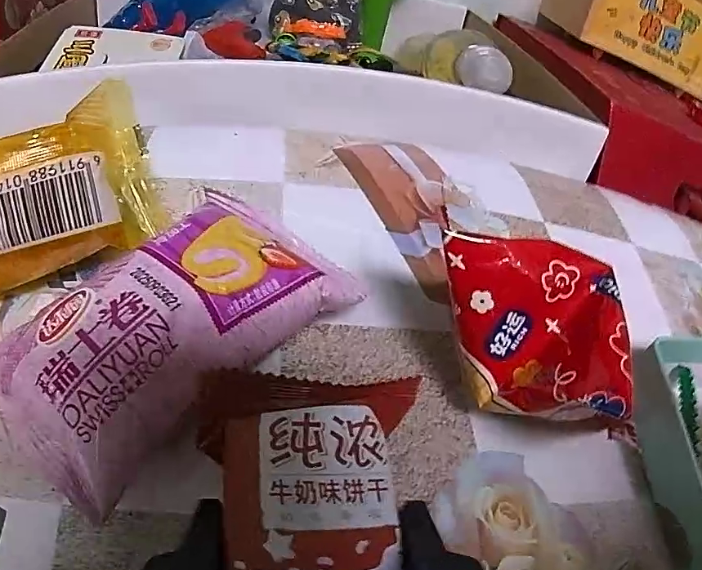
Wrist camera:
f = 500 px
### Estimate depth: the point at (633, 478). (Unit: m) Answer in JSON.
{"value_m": 0.149}

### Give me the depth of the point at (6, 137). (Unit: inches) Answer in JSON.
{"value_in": 5.0}

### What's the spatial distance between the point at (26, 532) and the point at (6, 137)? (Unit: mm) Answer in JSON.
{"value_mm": 120}

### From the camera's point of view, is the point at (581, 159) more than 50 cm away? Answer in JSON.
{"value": false}

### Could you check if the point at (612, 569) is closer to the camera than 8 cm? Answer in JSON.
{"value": false}

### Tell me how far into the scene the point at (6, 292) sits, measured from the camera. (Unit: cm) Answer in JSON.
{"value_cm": 15.2}

